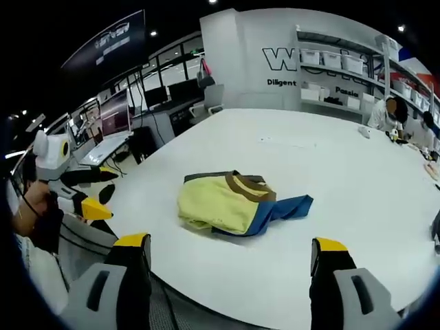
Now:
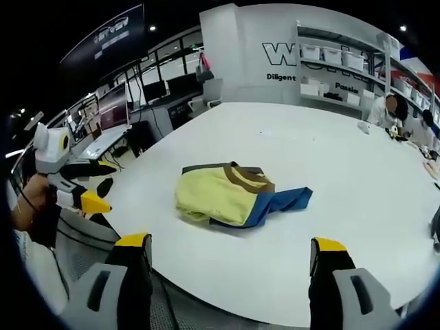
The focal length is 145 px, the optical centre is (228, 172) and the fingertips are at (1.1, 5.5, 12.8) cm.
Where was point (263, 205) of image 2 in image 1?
[265, 213]
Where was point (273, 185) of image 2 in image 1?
[275, 194]
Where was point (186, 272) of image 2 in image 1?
[188, 278]
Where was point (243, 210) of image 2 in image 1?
[245, 218]
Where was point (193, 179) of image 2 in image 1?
[195, 188]
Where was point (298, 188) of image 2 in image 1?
[299, 196]
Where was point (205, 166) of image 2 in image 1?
[207, 175]
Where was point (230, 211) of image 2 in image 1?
[232, 220]
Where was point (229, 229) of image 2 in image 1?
[231, 237]
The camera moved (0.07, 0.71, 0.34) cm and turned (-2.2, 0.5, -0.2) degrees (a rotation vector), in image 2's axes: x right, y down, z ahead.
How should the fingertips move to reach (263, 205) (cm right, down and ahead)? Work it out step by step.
Match in image 1: (265, 213)
Lens distortion: small
With the camera's turn undone = (265, 213) rotated by (2.2, -0.5, 0.2) degrees = (263, 207)
Disparity in y = 207 - 205 = 2 px, too small to triangulate
Depth ~ 26.5 cm
Right of the camera ~ 6.7 cm
Down from the camera ~ 6.3 cm
From the fingertips = (right, down, depth) - fingertips = (6.7, 6.3, 26.5) - (1.1, 5.5, 12.8) = (5.6, 0.8, 13.7) cm
Between the fingers? no
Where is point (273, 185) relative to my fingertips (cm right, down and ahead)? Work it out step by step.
Match in image 1: (275, 194)
Lens distortion: small
With the camera's turn undone = (275, 194) rotated by (2.2, -0.5, 0.2) degrees = (273, 188)
Disparity in y = 188 - 185 = 3 px, too small to triangulate
Depth ~ 29.6 cm
Right of the camera ~ 9.6 cm
Down from the camera ~ 2.9 cm
From the fingertips = (right, down, depth) - fingertips = (9.6, 2.9, 29.6) - (1.1, 5.5, 12.8) = (8.5, -2.6, 16.8) cm
Between the fingers? no
